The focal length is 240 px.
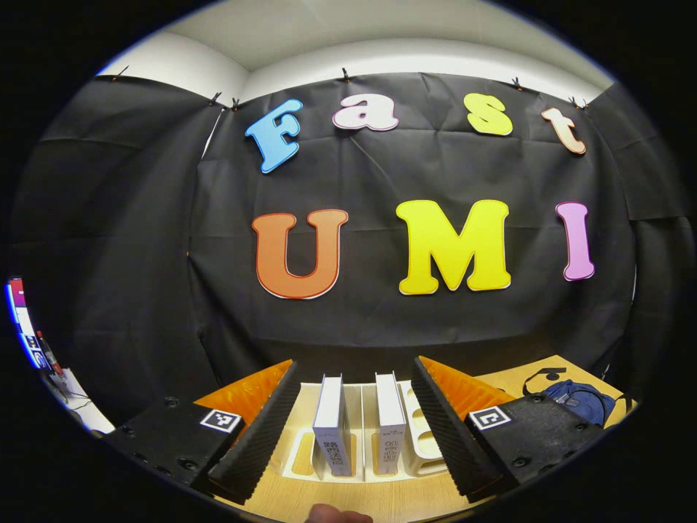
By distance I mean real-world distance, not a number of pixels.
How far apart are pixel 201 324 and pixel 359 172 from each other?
720mm

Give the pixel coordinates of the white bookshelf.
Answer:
[424, 444]

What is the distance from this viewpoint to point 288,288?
60.2cm

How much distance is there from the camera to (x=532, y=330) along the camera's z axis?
0.484 metres

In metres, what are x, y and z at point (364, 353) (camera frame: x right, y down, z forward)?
(0.040, 0.286, 0.584)

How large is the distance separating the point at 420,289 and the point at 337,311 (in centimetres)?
22.4

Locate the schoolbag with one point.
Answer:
[575,398]

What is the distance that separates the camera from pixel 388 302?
0.564 meters

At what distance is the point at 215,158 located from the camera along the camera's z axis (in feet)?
2.149

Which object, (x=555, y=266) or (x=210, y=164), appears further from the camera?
(x=210, y=164)

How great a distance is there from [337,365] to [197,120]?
1160mm

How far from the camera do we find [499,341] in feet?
1.683

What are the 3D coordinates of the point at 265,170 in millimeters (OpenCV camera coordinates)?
(-267, -327, 645)

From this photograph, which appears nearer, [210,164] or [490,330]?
[490,330]

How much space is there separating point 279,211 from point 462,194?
50.0 cm

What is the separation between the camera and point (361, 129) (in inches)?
23.77

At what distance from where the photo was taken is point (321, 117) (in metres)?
0.638

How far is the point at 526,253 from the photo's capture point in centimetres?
47.2
